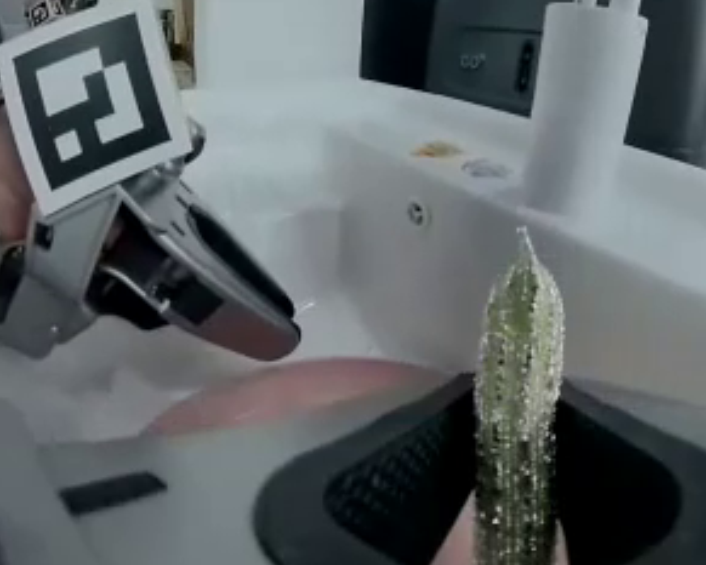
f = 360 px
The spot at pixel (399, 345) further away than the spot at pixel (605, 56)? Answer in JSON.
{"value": true}

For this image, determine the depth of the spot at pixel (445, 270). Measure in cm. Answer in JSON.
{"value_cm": 25}

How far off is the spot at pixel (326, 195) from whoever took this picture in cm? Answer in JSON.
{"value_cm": 36}

